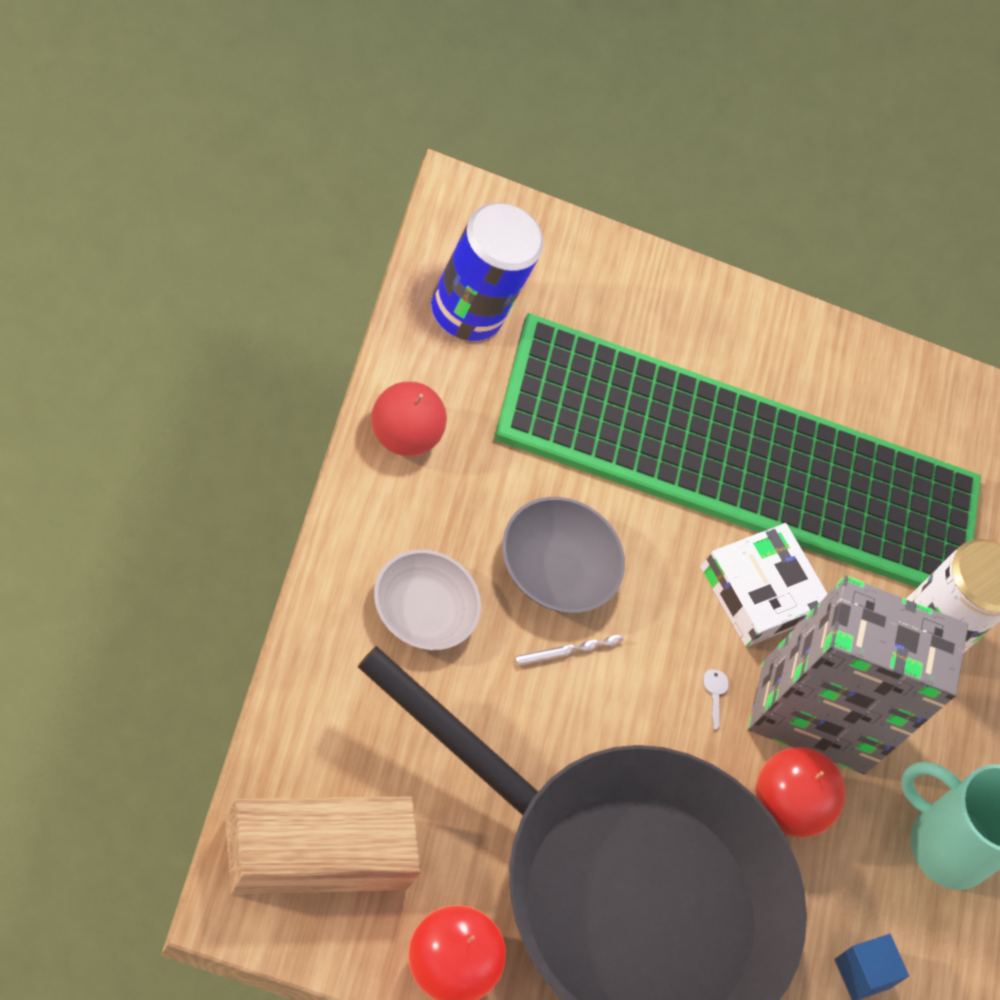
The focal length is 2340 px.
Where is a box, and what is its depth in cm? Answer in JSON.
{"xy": [764, 584], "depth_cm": 195.2}
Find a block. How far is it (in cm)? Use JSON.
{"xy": [322, 845], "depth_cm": 171.9}
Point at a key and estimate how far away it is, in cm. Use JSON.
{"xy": [715, 690], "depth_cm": 192.3}
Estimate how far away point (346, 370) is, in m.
2.75
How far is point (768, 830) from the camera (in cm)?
183.7
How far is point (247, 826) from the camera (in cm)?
170.9
